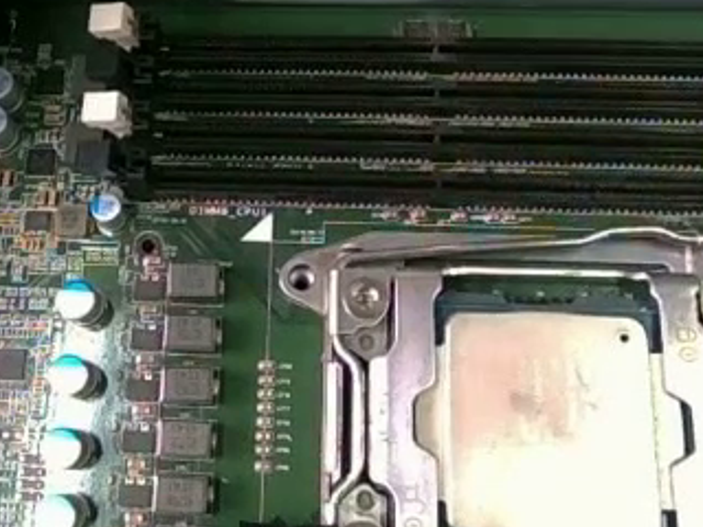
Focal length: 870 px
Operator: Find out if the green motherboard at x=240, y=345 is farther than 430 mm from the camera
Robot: no
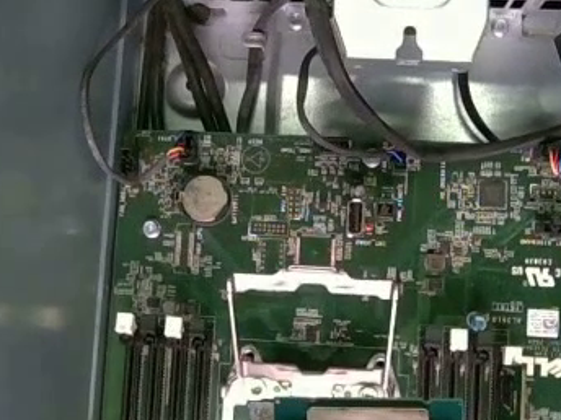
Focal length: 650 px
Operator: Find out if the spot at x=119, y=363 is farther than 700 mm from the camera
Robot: no
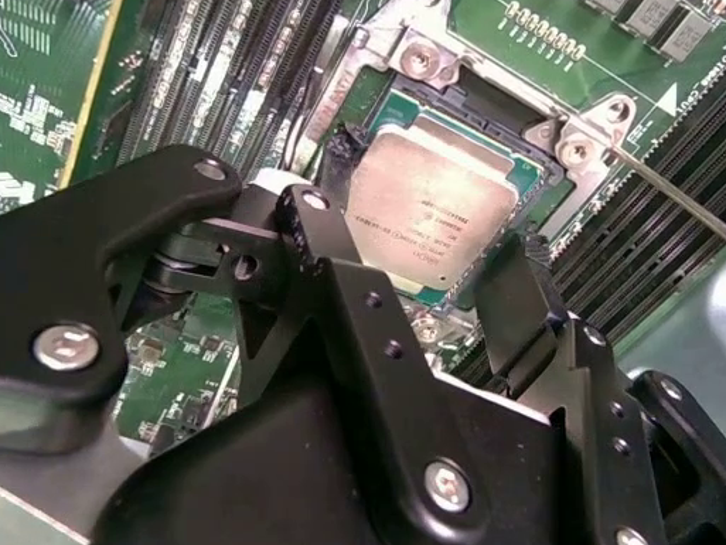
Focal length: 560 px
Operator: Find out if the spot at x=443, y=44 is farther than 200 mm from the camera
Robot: no
